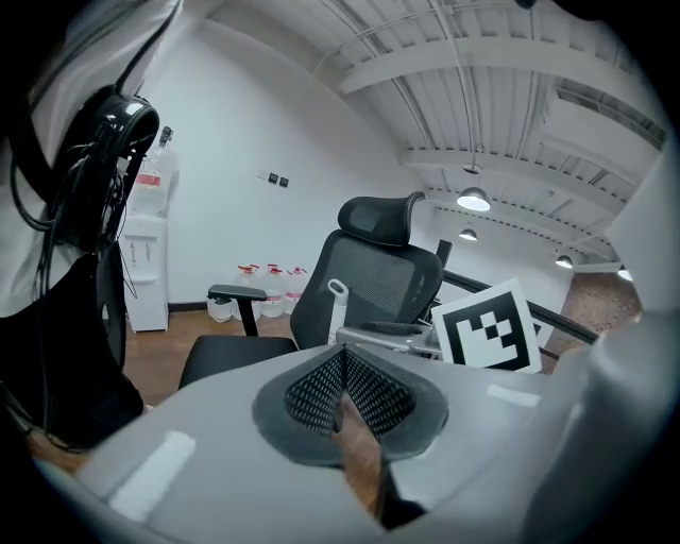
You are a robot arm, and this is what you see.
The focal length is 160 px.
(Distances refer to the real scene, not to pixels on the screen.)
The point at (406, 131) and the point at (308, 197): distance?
approx. 2.01 meters
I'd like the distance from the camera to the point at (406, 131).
approx. 1.96 meters
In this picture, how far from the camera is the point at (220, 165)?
approx. 0.97 meters
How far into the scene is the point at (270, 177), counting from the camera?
approx. 1.29 meters
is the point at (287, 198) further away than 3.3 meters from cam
no
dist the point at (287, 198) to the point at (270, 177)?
approx. 0.25 meters
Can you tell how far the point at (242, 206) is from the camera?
approx. 1.22 meters
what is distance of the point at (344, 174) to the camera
approx. 1.82 meters
